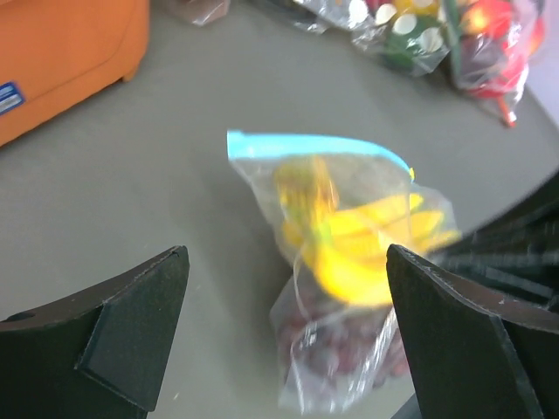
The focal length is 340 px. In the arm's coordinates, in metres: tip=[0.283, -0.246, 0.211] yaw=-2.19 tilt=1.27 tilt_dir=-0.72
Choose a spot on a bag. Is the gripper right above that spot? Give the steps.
Bag: pixel (338, 200)
Spot straight below the gripper: (222, 304)
Gap right in the image ≈ 0.066 m
Gap up in the image ≈ 0.066 m
Image right, in the arm's axes = (cos(yaw), sin(yaw)) = (cos(-2.19), sin(-2.19)) = (-0.580, -0.814)
Image up, in the arm's axes = (-sin(yaw), cos(yaw)) = (0.814, -0.580)
Move = gap right × image right + gap up × image up = 0.066 × (-0.580, -0.814) + 0.066 × (0.814, -0.580) = (0.015, -0.092) m
Goal = tip + move = (0.283, -0.246) + (0.015, -0.092) = (0.298, -0.338) m
Length of the move = √(0.015² + (-0.092)²) = 0.093 m
Lined up (within 0.02 m)? 0.093 ≥ 0.02, so no
